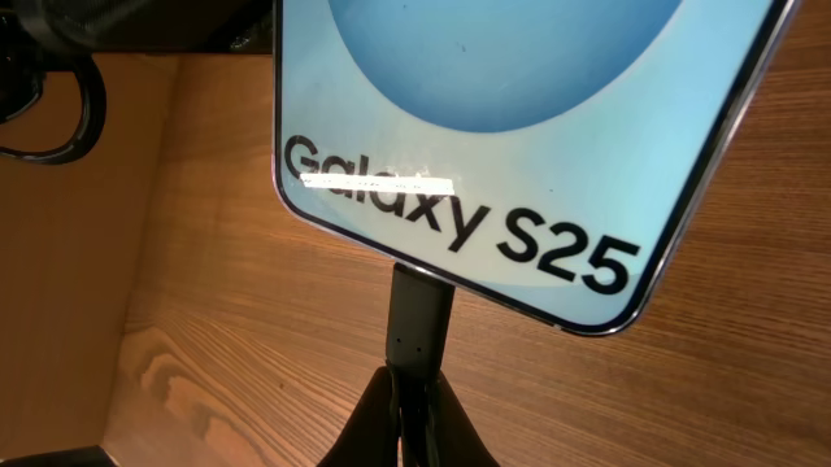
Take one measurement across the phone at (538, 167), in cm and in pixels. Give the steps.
Physical size ≈ 7.0 cm
Opposite edges: (273, 167), (714, 167)
Size in the image = 714 - 273 = 441 px
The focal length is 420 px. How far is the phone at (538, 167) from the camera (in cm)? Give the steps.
Depth = focal length × physical size / size in the image = 420 × 7.0 / 441 = 6.7 cm
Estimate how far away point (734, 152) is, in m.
0.25
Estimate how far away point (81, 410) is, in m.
0.74
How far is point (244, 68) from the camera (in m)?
0.63
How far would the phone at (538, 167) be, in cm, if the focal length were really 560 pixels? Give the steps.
Depth = focal length × physical size / size in the image = 560 × 7.0 / 441 = 8.9 cm
